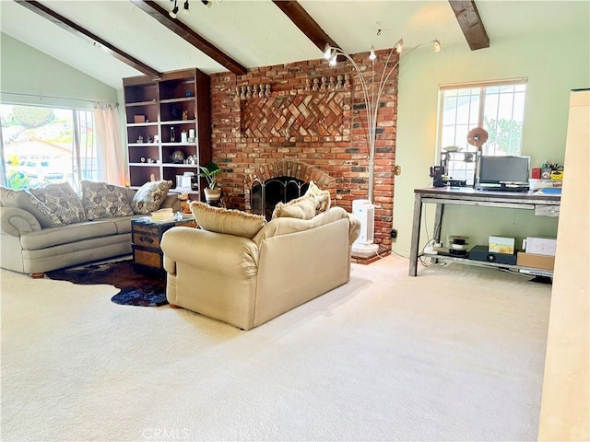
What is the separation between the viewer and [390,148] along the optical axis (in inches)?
185

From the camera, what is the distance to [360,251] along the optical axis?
14.9ft

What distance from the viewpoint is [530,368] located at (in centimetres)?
225

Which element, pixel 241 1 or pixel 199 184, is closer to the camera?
pixel 241 1

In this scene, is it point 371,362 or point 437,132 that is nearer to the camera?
point 371,362

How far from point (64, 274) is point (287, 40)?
3462 millimetres

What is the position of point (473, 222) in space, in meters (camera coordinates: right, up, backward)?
(1.90, -0.01, -4.34)

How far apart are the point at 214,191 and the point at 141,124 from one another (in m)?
2.03

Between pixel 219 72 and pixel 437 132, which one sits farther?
pixel 219 72

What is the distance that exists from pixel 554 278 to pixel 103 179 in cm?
751

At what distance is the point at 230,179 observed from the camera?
20.1ft

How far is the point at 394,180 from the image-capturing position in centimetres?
476

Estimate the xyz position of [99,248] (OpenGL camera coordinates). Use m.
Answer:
(-2.11, -0.29, -4.39)

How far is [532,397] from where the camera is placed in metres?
1.99

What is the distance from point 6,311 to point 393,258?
12.0ft

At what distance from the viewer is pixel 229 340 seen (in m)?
2.57

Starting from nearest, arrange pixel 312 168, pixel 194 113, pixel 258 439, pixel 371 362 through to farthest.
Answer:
pixel 258 439 < pixel 371 362 < pixel 312 168 < pixel 194 113

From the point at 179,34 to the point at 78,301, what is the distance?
3286mm

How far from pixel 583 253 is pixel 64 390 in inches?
88.7

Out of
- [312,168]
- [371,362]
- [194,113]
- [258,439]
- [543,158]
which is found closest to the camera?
[258,439]

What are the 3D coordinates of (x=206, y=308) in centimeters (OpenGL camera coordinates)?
(-63, -62, -289)

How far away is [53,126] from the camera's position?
6.65 meters

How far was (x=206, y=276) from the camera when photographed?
283cm
